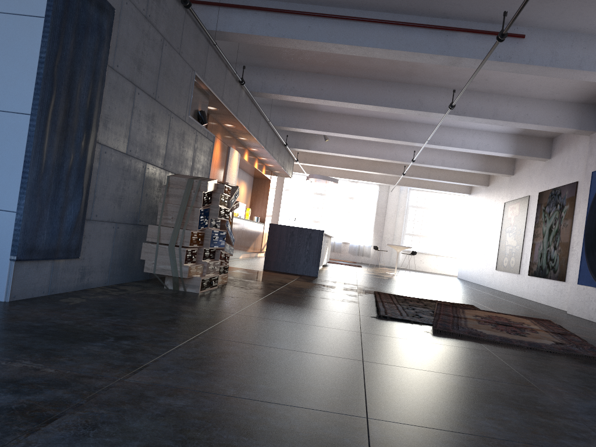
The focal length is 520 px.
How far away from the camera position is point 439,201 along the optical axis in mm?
24248

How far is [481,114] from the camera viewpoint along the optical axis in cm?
983

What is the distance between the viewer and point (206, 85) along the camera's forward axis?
24.1 ft

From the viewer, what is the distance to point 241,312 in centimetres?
459

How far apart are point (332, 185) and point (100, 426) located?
74.8 feet

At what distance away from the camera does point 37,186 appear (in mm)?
3759

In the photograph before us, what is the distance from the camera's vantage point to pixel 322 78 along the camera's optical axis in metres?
10.0

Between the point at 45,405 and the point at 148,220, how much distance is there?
4.27 meters

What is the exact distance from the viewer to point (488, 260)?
1697 cm

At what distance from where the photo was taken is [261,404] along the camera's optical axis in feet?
7.25

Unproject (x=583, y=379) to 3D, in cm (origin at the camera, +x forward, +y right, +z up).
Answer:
(368, 188, -104)

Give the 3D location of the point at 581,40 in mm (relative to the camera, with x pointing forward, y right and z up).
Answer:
(6910, 3500, 2605)

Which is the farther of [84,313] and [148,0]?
[148,0]

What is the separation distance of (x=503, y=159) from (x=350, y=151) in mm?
4597

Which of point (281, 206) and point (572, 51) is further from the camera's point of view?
point (281, 206)

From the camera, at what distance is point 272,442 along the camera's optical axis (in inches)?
71.7

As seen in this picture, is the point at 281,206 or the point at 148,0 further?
the point at 281,206

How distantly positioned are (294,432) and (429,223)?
22958 mm

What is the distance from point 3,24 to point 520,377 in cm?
438

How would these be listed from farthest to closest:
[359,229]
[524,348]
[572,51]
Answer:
[359,229], [572,51], [524,348]

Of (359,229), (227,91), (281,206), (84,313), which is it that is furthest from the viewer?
(359,229)

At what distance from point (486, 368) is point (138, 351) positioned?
231cm

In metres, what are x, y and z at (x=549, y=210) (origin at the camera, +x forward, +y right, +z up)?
(12.16, 5.41, 0.57)
